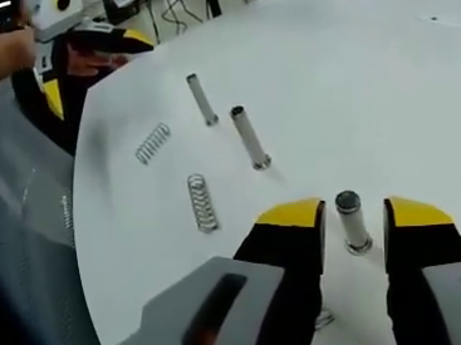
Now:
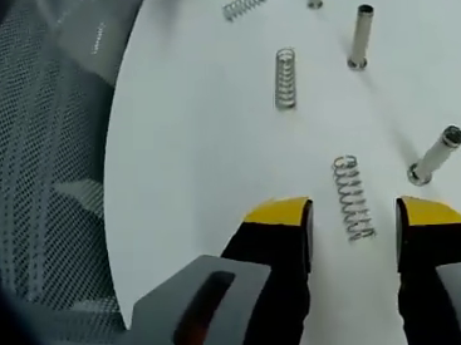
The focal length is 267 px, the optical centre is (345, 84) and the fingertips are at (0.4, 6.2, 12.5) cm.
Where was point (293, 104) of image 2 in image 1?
[216, 225]
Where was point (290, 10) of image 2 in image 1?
[192, 135]
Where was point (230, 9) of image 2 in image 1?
[142, 152]
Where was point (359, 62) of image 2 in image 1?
[263, 160]
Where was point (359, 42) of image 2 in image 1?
[249, 142]
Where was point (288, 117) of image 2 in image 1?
[214, 237]
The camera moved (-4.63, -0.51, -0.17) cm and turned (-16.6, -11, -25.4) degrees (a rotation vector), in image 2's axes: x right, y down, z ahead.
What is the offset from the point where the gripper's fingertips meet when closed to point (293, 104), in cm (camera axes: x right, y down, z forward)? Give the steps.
Same point in image 1: (216, 225)
Lens distortion: too large to triangulate
Estimated depth ≈ 19.2 cm
Right of the camera = (x − centre x) × depth / focal length = (293 − 345) × 19.2 / 267 = -3.7 cm
Down from the camera = (y − centre y) × depth / focal length = (104 − 84) × 19.2 / 267 = 1.4 cm
From the fingertips = (right, down, depth) − fingertips = (-3.7, 1.4, 19.2) − (0.4, 6.2, 12.5) = (-4.1, -4.8, 6.7) cm
Would closing now pinch that exact spot? no
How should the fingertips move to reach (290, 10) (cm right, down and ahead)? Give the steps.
Same point in image 1: (192, 135)
Lens distortion: too large to triangulate
Estimated depth ≈ 27.1 cm
Right of the camera ≈ -5.8 cm
Down from the camera ≈ -7.9 cm
From the fingertips = (right, down, depth) − fingertips = (-5.8, -7.9, 27.1) − (0.4, 6.2, 12.5) = (-6.2, -14.1, 14.6) cm
Would closing now pinch that exact spot? no
